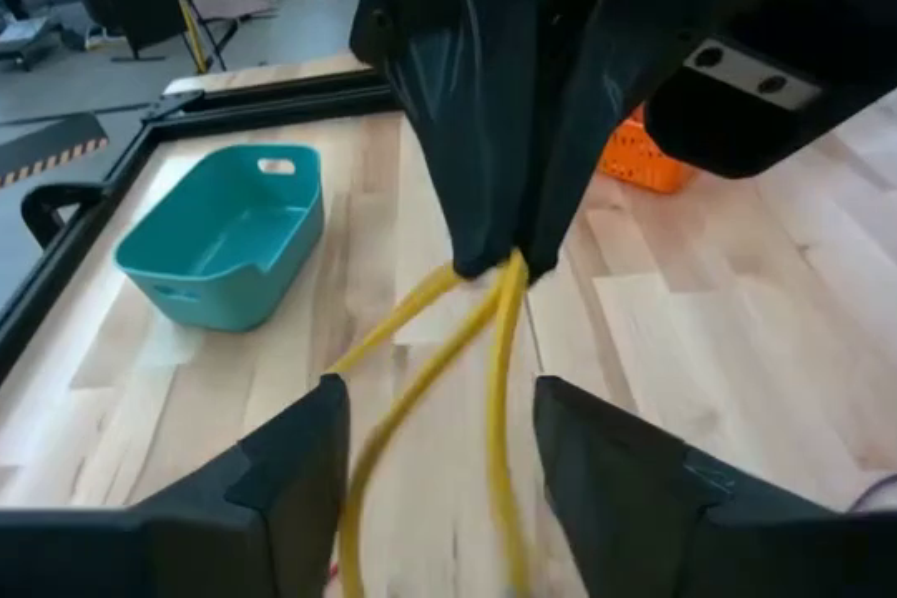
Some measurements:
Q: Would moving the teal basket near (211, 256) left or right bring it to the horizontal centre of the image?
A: right
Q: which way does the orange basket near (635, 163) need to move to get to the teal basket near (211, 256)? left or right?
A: left
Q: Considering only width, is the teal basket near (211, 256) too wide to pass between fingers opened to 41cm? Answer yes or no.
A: no
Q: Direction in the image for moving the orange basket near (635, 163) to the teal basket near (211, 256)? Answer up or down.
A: down
